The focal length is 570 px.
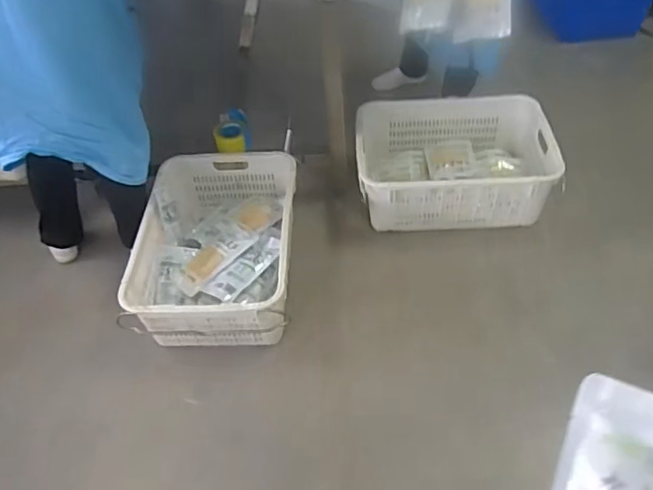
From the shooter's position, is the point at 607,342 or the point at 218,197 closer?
the point at 607,342

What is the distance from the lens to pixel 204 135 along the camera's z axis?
240.0 centimetres

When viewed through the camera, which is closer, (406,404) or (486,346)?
(406,404)

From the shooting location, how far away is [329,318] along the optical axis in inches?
65.93

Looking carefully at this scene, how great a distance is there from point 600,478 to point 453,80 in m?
2.03

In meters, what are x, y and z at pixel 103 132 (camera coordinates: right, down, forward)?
(-0.577, -0.291, 1.467)

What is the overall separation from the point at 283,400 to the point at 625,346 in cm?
96.9

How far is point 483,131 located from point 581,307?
689 mm

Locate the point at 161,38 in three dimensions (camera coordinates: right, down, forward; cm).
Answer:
(-65.5, -81.9, 224.9)

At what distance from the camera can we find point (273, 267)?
1570 mm

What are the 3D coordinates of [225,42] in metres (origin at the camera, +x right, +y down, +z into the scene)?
(-0.419, -0.836, 2.340)

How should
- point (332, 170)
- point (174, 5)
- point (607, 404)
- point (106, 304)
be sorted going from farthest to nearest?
point (174, 5)
point (332, 170)
point (106, 304)
point (607, 404)

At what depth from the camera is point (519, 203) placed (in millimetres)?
1723

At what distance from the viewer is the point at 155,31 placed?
222.0cm

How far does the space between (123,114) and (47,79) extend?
0.652 feet

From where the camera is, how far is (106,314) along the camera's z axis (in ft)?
5.11

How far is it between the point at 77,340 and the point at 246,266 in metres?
0.49

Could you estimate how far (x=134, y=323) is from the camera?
1.45 m

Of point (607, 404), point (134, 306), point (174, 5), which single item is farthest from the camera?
point (174, 5)

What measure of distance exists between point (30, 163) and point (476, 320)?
139.1 centimetres

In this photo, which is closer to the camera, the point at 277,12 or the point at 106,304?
the point at 106,304

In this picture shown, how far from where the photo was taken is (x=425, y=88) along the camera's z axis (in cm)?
231.1

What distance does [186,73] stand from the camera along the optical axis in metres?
2.32
